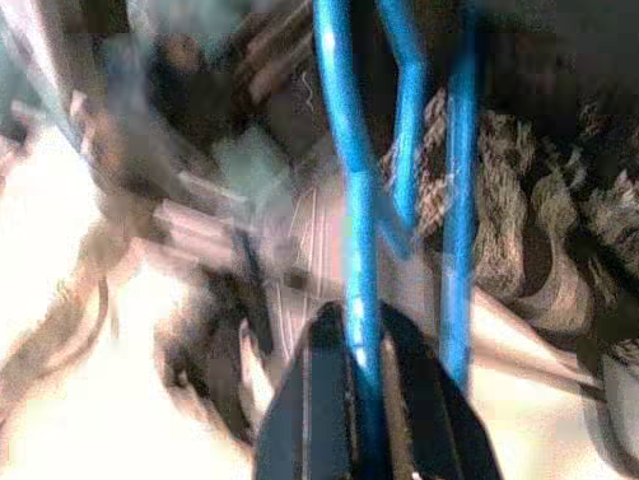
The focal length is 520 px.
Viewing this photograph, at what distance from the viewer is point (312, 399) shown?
74mm

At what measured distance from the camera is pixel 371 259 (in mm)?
88

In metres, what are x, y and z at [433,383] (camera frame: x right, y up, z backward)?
(0.017, -0.022, -0.078)

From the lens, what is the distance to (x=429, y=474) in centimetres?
6.5

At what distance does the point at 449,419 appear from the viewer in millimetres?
74

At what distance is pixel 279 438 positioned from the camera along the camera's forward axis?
0.229 feet

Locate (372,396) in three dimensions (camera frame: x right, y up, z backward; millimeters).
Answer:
(8, -24, -79)

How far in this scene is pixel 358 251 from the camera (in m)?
0.09

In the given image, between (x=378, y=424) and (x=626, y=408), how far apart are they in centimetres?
96.9

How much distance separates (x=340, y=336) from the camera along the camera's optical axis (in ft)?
0.28

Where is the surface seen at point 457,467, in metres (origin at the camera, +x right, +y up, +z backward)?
(0.018, -0.030, -0.067)

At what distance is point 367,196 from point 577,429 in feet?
2.96

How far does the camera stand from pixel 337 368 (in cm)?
7.9

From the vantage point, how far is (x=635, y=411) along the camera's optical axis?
34.14 inches

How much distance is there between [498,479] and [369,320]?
0.03 m
